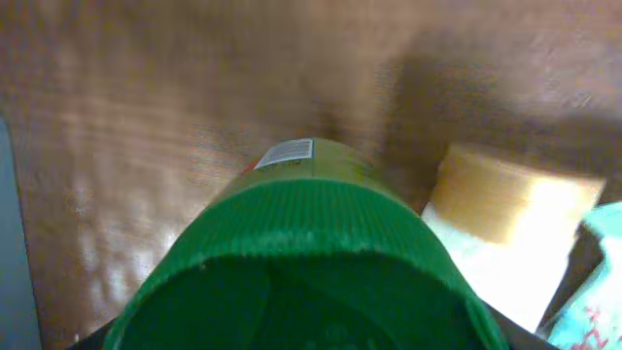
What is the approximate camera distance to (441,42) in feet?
0.43

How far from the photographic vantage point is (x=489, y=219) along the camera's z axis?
0.351 feet

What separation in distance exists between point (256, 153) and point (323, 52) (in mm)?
59

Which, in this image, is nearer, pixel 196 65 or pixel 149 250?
pixel 196 65

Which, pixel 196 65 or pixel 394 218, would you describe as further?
pixel 196 65

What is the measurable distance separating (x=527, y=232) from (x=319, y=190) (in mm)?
81

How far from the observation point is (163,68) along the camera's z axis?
160mm

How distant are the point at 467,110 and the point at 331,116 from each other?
0.06 metres

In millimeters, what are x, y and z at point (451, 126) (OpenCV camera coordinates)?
(62, -22, 140)

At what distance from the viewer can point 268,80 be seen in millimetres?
151

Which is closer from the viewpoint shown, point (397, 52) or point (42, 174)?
point (397, 52)

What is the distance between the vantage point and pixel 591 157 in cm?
13.2

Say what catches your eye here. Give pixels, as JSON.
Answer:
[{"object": "small white barcode label", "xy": [288, 154]}, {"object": "green-capped bottle", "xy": [321, 254]}]

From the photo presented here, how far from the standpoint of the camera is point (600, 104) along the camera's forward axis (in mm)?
126

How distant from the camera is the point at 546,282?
0.11 metres

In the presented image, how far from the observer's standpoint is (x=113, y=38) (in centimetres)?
16.1

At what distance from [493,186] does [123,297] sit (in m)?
0.23

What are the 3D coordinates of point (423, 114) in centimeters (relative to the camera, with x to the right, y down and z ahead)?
(5.0, -2.8, 14.1)
